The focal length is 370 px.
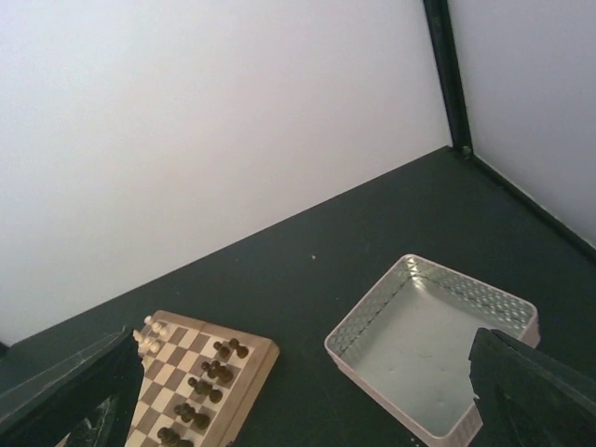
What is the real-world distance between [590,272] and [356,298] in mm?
287

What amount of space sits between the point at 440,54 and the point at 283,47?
270 millimetres

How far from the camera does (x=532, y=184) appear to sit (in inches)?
22.44

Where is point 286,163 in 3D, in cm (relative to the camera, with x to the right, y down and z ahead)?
(-1.6, -12.2, 73.3)

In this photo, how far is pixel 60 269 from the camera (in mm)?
821

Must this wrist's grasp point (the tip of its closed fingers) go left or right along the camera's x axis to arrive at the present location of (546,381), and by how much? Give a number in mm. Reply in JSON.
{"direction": "right", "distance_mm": 43}

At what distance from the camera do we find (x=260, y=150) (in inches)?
27.99

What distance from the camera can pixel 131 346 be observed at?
9.1cm

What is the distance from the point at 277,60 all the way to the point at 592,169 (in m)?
0.48

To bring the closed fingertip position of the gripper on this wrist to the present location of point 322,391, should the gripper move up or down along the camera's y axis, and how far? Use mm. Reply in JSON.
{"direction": "down", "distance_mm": 175}

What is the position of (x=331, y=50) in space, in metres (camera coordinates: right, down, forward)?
(0.065, -0.298, 0.621)

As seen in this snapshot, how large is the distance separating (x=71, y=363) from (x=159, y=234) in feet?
2.51

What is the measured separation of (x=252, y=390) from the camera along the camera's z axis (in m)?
0.48

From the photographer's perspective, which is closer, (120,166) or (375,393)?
(375,393)

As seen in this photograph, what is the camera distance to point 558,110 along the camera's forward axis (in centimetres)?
43.8

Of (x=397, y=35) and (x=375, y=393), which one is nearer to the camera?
(x=375, y=393)

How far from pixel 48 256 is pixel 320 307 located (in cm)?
63.4

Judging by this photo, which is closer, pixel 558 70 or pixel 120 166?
pixel 558 70

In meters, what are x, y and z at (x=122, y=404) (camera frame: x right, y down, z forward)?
(-0.041, 0.043, 0.086)

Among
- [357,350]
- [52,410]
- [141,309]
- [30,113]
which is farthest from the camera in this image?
[141,309]

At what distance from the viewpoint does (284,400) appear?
465 mm

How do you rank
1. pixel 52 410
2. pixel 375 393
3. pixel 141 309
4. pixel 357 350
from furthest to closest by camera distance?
pixel 141 309, pixel 357 350, pixel 375 393, pixel 52 410

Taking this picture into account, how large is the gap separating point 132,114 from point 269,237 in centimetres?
34.1

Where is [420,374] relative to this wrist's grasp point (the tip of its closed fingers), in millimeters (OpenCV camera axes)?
(142, 139, 319)

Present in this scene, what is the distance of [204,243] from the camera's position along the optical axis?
2.694 feet

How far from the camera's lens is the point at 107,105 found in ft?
2.06

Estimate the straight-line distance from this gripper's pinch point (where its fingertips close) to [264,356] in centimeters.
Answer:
43.4
